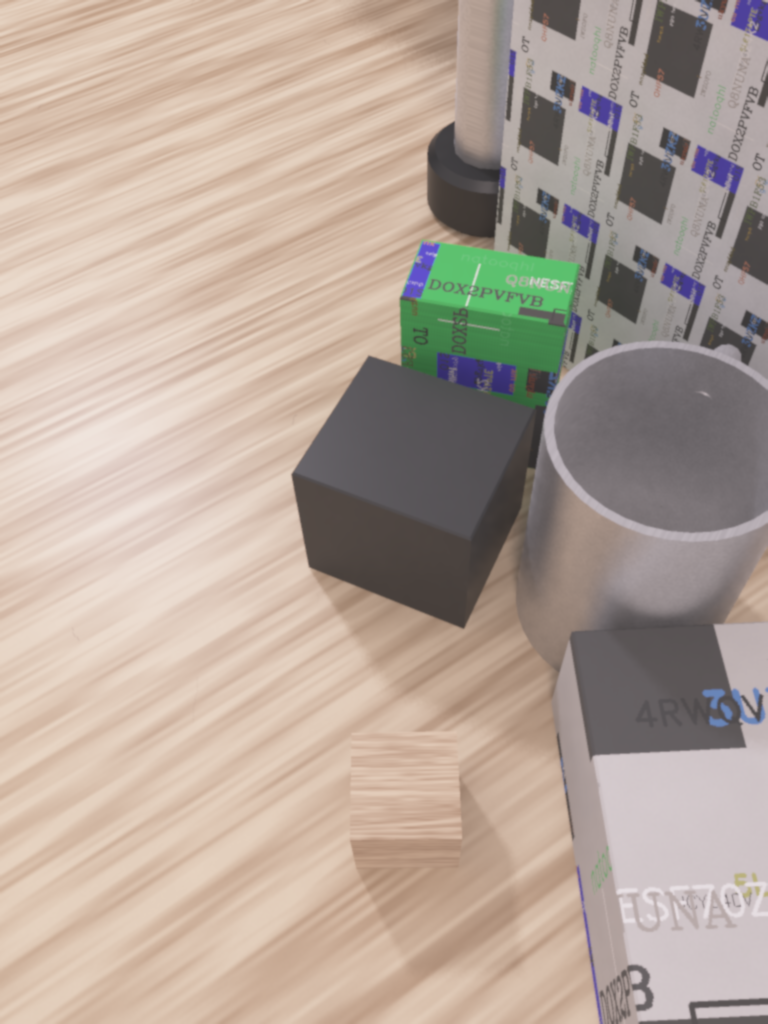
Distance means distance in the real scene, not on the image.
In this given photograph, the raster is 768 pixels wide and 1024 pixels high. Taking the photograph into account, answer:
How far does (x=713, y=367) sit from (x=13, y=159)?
1.450ft

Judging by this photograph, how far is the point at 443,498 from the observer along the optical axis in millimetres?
327

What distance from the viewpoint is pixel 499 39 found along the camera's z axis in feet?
1.393

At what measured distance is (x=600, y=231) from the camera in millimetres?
377

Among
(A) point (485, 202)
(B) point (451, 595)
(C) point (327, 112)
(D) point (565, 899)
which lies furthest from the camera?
(C) point (327, 112)

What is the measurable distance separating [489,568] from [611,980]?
0.513ft

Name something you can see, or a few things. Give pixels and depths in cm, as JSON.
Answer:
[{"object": "mug", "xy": [649, 469], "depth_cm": 36.0}]

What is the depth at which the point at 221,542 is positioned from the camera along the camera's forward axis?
39.8cm

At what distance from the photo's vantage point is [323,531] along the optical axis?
1.176 ft

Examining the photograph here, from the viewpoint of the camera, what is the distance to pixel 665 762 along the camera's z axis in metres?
0.278

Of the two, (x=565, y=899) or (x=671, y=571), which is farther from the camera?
(x=565, y=899)

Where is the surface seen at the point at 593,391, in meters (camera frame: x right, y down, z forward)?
(0.071, -0.041, 0.319)

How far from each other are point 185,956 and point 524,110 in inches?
13.07

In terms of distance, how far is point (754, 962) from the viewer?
0.810ft

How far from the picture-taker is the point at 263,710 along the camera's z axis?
1.163 feet

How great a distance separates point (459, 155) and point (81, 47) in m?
0.304

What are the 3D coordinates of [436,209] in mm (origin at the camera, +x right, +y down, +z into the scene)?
(28, -162, 503)

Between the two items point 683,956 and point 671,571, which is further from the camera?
point 671,571
